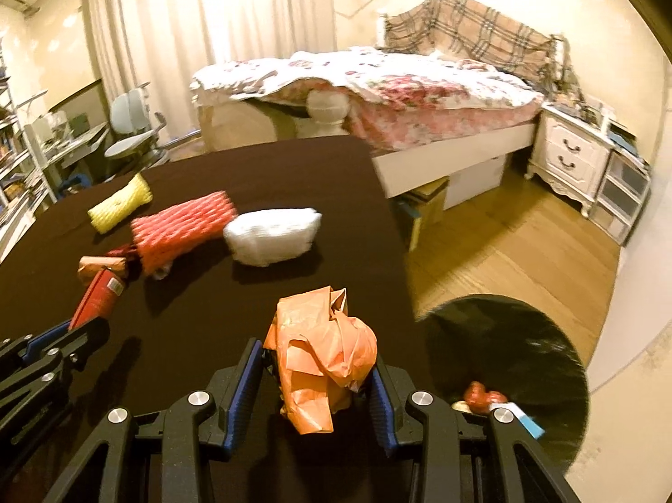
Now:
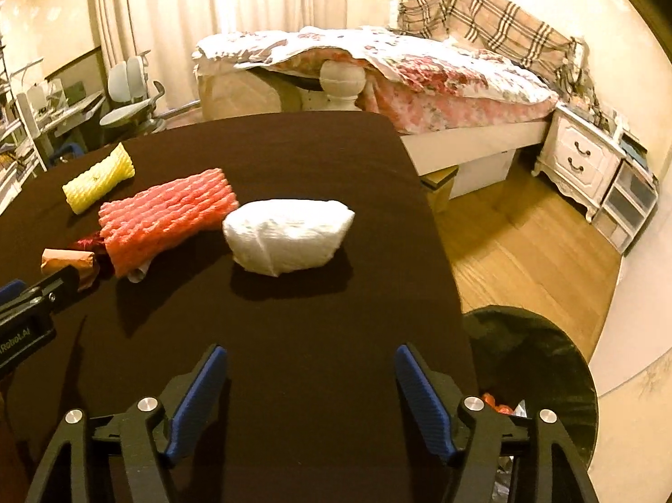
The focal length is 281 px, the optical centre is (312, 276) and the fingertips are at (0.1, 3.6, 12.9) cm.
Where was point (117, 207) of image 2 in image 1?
[145, 221]
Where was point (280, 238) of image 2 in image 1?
[265, 236]
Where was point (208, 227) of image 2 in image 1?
[214, 235]
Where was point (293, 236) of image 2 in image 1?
[273, 234]
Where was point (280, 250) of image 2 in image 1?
[267, 246]
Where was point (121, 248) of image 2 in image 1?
[150, 250]
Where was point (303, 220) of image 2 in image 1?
[282, 223]
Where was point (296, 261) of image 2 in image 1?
[279, 253]
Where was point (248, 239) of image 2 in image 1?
[242, 239]
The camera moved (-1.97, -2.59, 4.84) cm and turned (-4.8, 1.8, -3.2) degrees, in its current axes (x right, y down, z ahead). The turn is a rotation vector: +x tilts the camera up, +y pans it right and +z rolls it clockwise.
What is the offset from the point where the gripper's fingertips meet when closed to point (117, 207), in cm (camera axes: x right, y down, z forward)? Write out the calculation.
Match in image 1: (145, 221)
Lens distortion: large, but it has little effect on this depth
Without the rotation = (145, 221) rotated by (4.8, -1.8, 3.2) degrees = (133, 185)
Disparity in y = 185 - 207 = -22 px
Pixels from centre = 185 - 276 = -91 px
Depth = (focal length * move down - pixels from centre * move ahead) / disparity = (281 * (-2.59) - (-91) * 4.84) / (-22) = (-727.79 - (-440.44)) / (-22) = -287.35 / (-22) = 13.1 cm
Right of the camera ≈ -11.4 cm
Down from the camera ≈ -4.0 cm
From the fingertips = (right, down, depth) - fingertips = (-11.4, -4.0, 13.1) - (0.1, 3.6, 12.9) = (-11.5, -7.6, 0.2) cm
Between the fingers? no
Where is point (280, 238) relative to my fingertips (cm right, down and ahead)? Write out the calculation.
Match in image 1: (265, 236)
Lens distortion: small
Without the rotation = (265, 236) rotated by (4.8, -1.8, 3.2) degrees = (258, 208)
Disparity in y = 208 - 238 = -30 px
Pixels from centre = 208 - 276 = -68 px
Depth = (focal length * move down - pixels from centre * move ahead) / disparity = (281 * (-2.59) - (-68) * 4.84) / (-30) = (-727.79 - (-329.12)) / (-30) = -398.67 / (-30) = 13.3 cm
Right of the camera = (x - centre x) * depth / focal length = (280 - 312) * 13.3 / 281 = -1.5 cm
Down from the camera = (y - centre y) * depth / focal length = (238 - 276) * 13.3 / 281 = -1.8 cm
From the fingertips = (right, down, depth) - fingertips = (-1.5, -1.8, 13.3) - (0.1, 3.6, 12.9) = (-1.6, -5.4, 0.4) cm
Between the fingers? no
